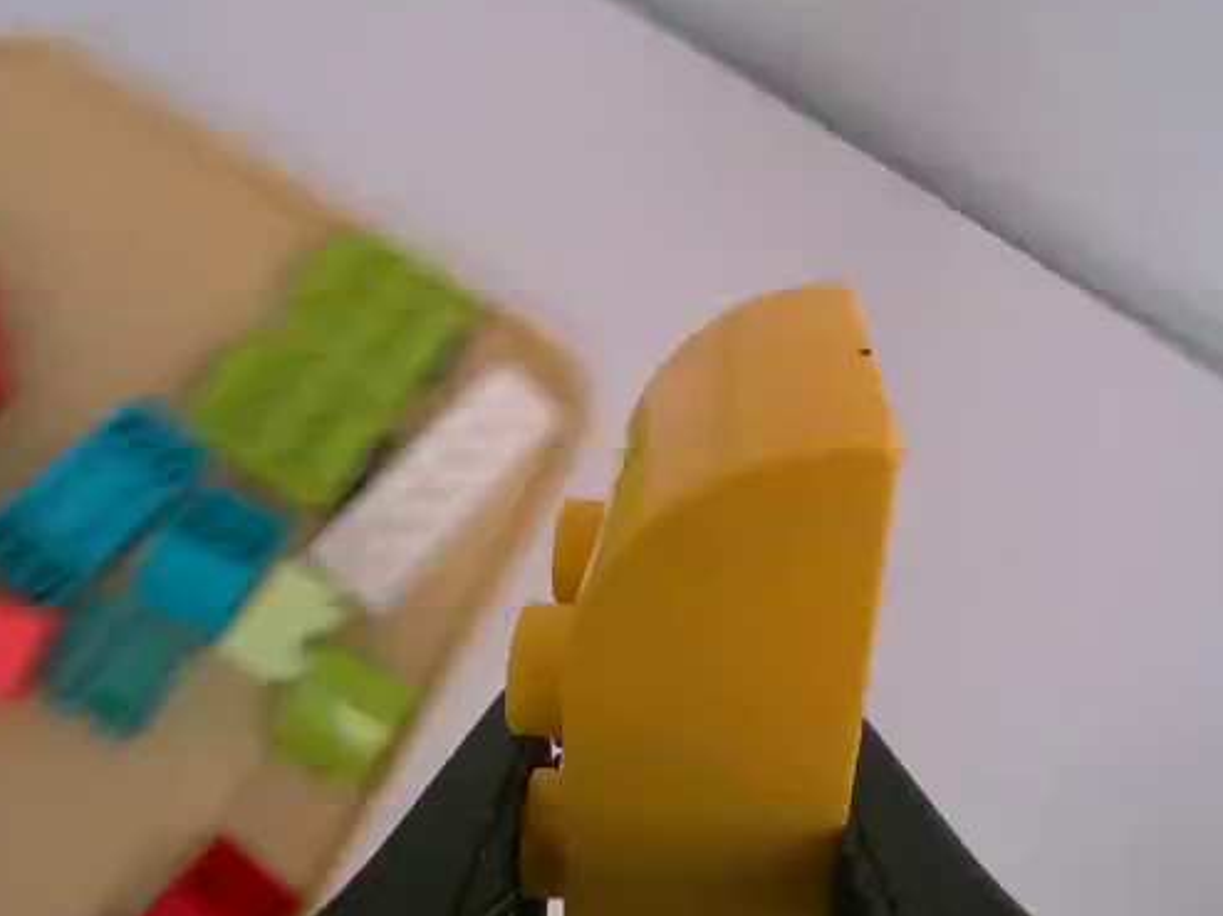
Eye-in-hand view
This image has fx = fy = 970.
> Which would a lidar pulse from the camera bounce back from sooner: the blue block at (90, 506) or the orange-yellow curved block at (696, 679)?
the orange-yellow curved block
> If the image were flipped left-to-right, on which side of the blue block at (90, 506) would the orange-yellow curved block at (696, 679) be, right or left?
left
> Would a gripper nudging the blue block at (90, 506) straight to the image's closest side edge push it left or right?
left
